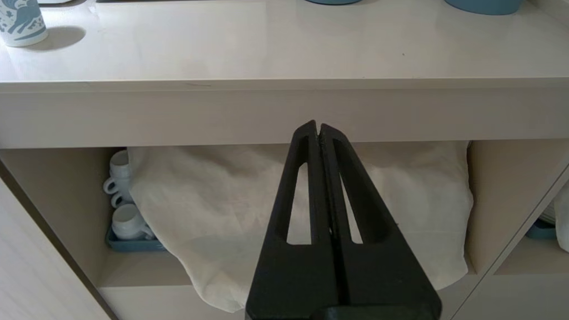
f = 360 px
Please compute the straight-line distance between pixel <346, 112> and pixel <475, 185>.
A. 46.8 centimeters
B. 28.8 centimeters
A. 46.8 centimeters
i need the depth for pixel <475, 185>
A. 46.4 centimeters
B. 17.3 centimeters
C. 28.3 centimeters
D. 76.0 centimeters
D. 76.0 centimeters
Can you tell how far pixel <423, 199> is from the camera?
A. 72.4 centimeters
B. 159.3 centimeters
A. 72.4 centimeters
